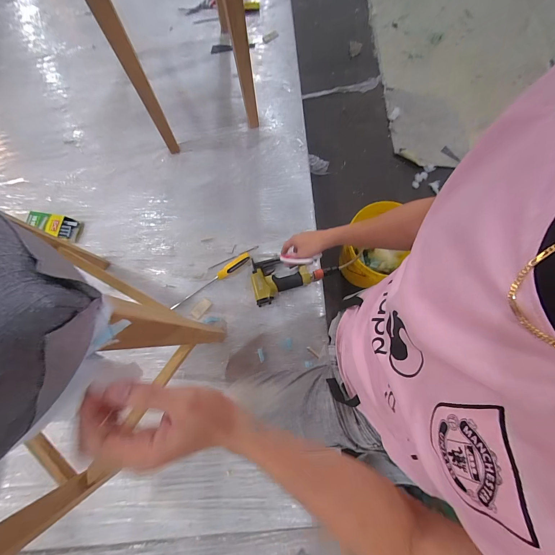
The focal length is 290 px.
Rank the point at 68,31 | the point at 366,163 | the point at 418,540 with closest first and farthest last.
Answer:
the point at 418,540, the point at 68,31, the point at 366,163

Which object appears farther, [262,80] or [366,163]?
[366,163]

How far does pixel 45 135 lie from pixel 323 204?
122.6cm

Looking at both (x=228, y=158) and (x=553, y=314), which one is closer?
(x=553, y=314)

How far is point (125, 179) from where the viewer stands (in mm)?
938

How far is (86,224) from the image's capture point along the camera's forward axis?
90.3 centimetres

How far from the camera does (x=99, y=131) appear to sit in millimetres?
974

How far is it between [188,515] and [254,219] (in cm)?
81.8

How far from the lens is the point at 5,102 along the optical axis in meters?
1.04

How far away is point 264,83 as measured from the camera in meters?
1.03

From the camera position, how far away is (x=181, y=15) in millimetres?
1072

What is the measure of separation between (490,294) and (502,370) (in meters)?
0.05

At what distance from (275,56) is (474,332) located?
1.22m

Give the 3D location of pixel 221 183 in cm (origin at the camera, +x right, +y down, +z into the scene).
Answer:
(-18.1, -30.6, 94.1)

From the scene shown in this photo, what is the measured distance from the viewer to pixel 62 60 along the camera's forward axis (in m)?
1.04

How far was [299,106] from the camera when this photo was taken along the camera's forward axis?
101.9cm

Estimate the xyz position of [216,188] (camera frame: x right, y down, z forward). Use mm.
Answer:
(-197, -288, 937)

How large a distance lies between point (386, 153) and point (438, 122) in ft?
1.34

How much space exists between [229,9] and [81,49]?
0.71 m

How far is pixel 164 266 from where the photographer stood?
2.877 ft

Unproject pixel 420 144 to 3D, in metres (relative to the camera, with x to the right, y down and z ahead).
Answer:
(0.833, -0.772, 1.676)

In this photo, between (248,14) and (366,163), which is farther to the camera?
(366,163)

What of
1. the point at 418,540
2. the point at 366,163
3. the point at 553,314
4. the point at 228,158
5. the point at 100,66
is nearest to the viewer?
the point at 553,314
